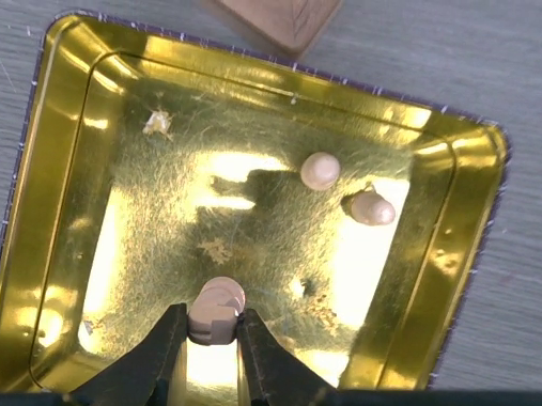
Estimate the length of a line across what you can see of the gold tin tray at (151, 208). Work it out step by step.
Actual span ≈ 17.1 cm
Edges: (11, 196), (463, 287)
Span in the image = √((463 - 11)² + (287 - 196)²) = 461 px
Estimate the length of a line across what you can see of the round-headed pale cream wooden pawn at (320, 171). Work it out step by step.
Actual span ≈ 1.6 cm
Edges: (307, 158), (333, 184)
Span in the image = √((333 - 307)² + (184 - 158)²) = 37 px
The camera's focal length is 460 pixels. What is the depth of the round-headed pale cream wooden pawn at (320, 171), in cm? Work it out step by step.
Depth = focal length · actual span / span in the image = 460 · 1.6 / 37 = 19.9 cm
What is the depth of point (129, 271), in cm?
22.6
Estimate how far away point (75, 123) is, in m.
0.21
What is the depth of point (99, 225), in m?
0.22
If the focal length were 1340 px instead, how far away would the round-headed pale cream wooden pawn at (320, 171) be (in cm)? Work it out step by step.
Depth = focal length · actual span / span in the image = 1340 · 1.6 / 37 = 57.9 cm
